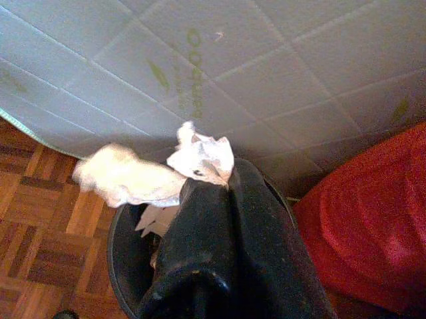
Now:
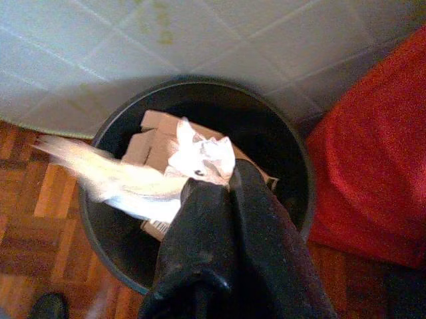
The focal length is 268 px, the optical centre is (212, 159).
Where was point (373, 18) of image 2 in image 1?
[359, 118]
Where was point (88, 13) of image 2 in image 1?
[142, 96]
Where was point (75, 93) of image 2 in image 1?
[116, 137]
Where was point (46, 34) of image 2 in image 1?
[106, 103]
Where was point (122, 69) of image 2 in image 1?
[158, 127]
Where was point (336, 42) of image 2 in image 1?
[332, 128]
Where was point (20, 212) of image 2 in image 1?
[54, 228]
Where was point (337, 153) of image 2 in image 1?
[328, 216]
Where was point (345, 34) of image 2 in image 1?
[338, 124]
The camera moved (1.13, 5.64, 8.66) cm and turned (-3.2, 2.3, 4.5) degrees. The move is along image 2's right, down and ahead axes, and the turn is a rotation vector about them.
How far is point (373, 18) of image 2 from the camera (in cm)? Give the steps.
Match in image 1: (359, 118)
Lens distortion: small
Without the rotation = (359, 118) rotated by (3.2, -2.3, -4.5) degrees = (343, 93)
Shift in y = 93 - 18 = 75 px
Pixels from centre = 93 - 159 = -66 px
Depth = (focal length · move down - pixels from centre · move ahead) / shift = (268 · 5.64 - (-66) · 8.66) / 75 = (1511.52 - (-571.56)) / 75 = 2083.08 / 75 = 27.8 cm
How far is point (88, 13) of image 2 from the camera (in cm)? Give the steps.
Match in image 1: (142, 96)
Lens distortion: small
Without the rotation = (142, 96) rotated by (3.2, -2.3, -4.5) degrees = (124, 85)
Shift in y = 85 - 13 = 72 px
Pixels from centre = 85 - 159 = -74 px
Depth = (focal length · move down - pixels from centre · move ahead) / shift = (268 · 5.64 - (-74) · 8.66) / 72 = (1511.52 - (-640.84)) / 72 = 2152.36 / 72 = 29.9 cm
